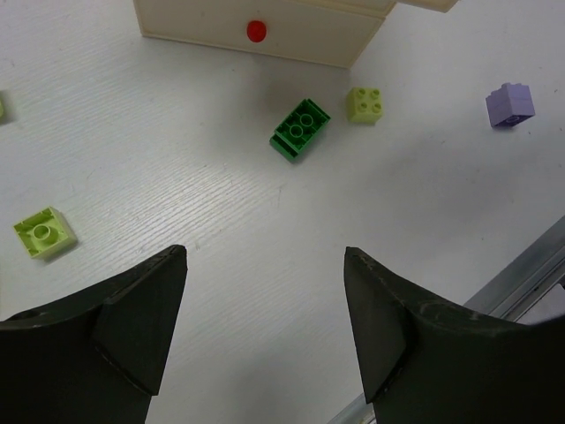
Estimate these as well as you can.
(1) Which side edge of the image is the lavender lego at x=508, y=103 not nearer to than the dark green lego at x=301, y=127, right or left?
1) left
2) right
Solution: 1)
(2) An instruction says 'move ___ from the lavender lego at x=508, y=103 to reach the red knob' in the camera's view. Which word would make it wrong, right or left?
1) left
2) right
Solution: 2)
